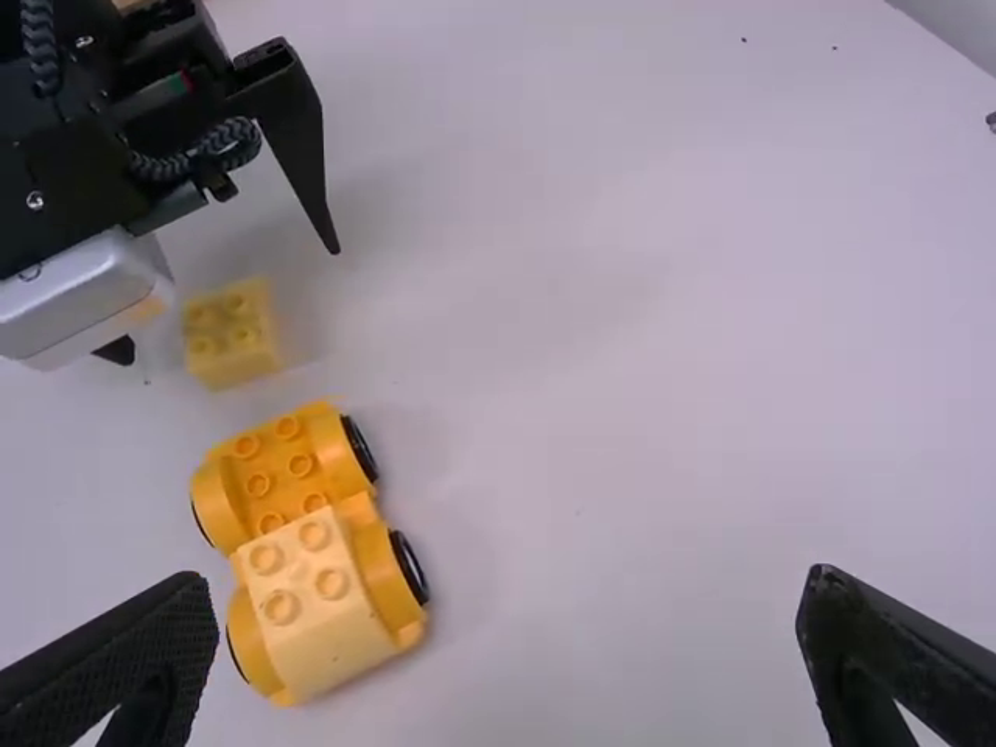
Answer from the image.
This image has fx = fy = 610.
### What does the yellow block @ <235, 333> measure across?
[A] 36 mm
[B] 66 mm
A

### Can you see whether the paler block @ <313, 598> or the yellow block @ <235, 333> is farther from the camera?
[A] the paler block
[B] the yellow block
B

